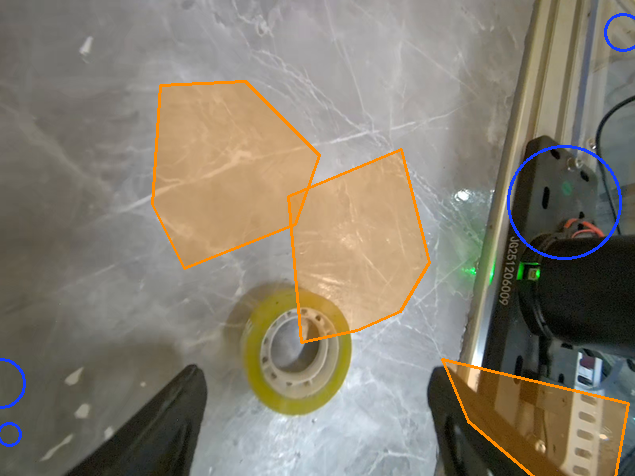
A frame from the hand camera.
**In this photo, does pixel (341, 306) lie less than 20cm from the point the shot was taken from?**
yes

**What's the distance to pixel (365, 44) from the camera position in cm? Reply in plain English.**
Seen from the camera, pixel (365, 44) lies at a depth of 16.4cm.

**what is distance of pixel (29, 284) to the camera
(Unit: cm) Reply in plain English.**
Pixel (29, 284) appears at a camera distance of 10.1cm.

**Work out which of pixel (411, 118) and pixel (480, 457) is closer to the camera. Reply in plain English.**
Looking at pixel (411, 118) and pixel (480, 457), what sits nearer the lens is pixel (480, 457).

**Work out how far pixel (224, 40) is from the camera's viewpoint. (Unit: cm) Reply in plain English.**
Pixel (224, 40) is at a depth of 13.4cm.

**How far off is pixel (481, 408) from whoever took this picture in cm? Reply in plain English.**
Pixel (481, 408) is at a depth of 7.2cm.

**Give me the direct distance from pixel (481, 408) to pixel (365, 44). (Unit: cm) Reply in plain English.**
The real-world distance between pixel (481, 408) and pixel (365, 44) is approximately 18.1cm.

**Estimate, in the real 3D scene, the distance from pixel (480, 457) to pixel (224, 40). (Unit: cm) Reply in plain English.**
The 3D distance between pixel (480, 457) and pixel (224, 40) comes to 18.3cm.

